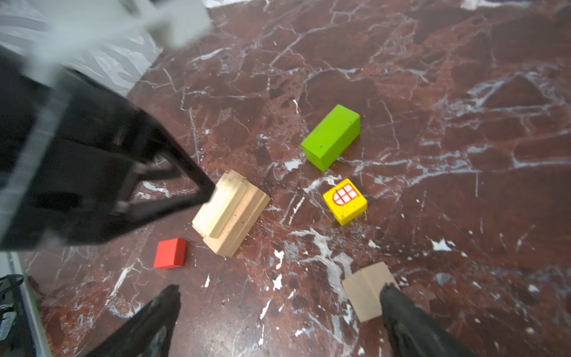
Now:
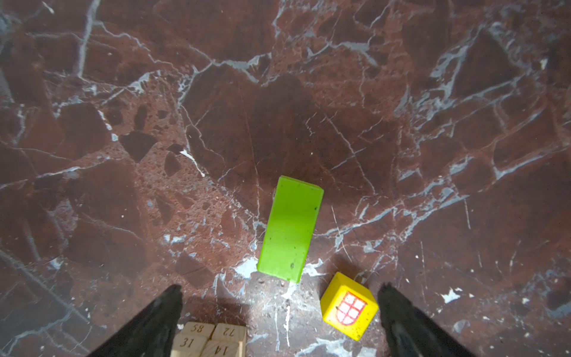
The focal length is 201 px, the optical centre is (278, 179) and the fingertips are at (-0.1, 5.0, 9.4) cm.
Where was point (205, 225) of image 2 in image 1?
[283, 135]
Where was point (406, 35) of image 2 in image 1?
[454, 71]
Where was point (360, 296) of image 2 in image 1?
[356, 189]
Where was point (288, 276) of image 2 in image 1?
[315, 153]
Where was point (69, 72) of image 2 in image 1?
[267, 63]
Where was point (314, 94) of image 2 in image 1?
[379, 89]
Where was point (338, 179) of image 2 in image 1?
[375, 133]
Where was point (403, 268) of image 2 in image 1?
[402, 205]
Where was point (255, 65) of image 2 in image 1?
[352, 72]
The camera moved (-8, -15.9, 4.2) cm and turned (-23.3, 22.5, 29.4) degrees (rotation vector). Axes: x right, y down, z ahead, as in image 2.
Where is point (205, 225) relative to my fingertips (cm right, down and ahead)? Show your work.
Same point in image 1: (283, 135)
Lens distortion: small
With the camera's turn undone = (283, 135) rotated by (23.3, -22.5, -29.4) degrees = (139, 56)
Disparity in y = 56 - 225 = -169 px
Pixels from centre = 56 - 179 = -123 px
Depth = (focal length · move down - pixels from centre · move ahead) / disparity = (201 · (-15.9) - (-123) · 4.2) / (-169) = (-3195.9 - (-516.6)) / (-169) = -2679.3 / (-169) = 15.9 cm
Right of the camera ≈ -5.7 cm
Down from the camera ≈ 3.4 cm
Offset = (right, down, depth) - fingertips = (-5.7, 3.4, 15.9) - (-0.1, 5.0, 9.4) = (-5.6, -1.6, 6.5) cm
Between the fingers? no
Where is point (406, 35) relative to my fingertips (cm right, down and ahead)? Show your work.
Same point in image 1: (454, 71)
Lens distortion: small
With the camera's turn undone = (454, 71) rotated by (23.3, -22.5, -29.4) degrees = (287, -108)
Disparity in y = -108 - 35 = -143 px
Pixels from centre = -108 - 179 = -287 px
Depth = (focal length · move down - pixels from centre · move ahead) / disparity = (201 · (-15.9) - (-287) · 4.2) / (-143) = (-3195.9 - (-1205.4)) / (-143) = -1990.5 / (-143) = 13.9 cm
Right of the camera ≈ 8.9 cm
Down from the camera ≈ -9.4 cm
Offset = (right, down, depth) - fingertips = (8.9, -9.4, 13.9) - (-0.1, 5.0, 9.4) = (9.0, -14.4, 4.5) cm
Between the fingers? no
